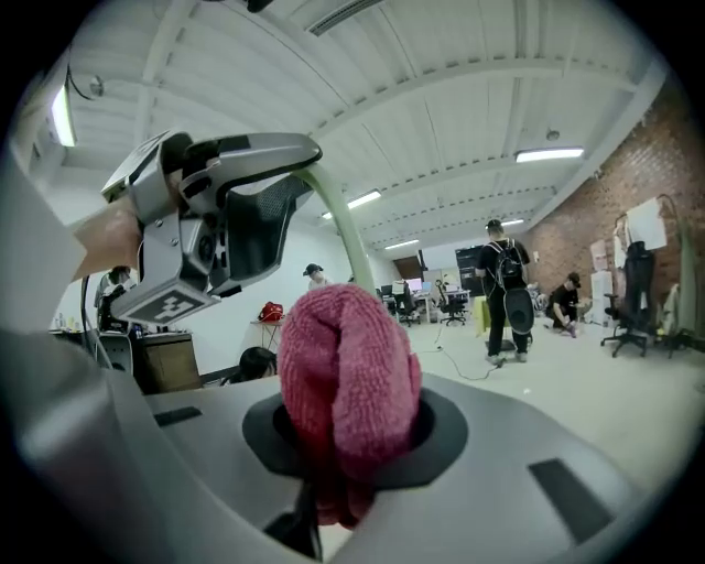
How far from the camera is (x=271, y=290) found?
109.31 inches

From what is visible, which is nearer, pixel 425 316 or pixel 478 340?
pixel 478 340

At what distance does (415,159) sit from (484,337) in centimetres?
321.4

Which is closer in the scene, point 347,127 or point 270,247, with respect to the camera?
point 270,247

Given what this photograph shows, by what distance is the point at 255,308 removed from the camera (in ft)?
8.058

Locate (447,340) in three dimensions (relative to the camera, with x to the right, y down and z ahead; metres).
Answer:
(1.631, 1.097, 2.693)

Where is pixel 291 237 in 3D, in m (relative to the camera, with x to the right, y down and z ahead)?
(-1.406, -0.915, 3.289)

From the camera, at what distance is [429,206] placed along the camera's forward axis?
3.776 meters

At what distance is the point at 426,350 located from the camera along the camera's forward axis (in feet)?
7.950

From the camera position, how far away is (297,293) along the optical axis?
3286 millimetres

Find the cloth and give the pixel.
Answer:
(347, 381)

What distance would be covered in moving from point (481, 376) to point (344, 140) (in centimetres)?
325.1

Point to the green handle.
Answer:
(344, 236)

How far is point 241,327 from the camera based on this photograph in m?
2.206

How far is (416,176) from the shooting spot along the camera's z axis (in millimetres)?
2617

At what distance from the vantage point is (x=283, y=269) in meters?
3.057

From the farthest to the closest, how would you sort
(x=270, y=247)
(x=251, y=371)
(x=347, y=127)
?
(x=347, y=127)
(x=251, y=371)
(x=270, y=247)

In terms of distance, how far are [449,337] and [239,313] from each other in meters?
3.696

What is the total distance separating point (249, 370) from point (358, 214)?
3.974 meters
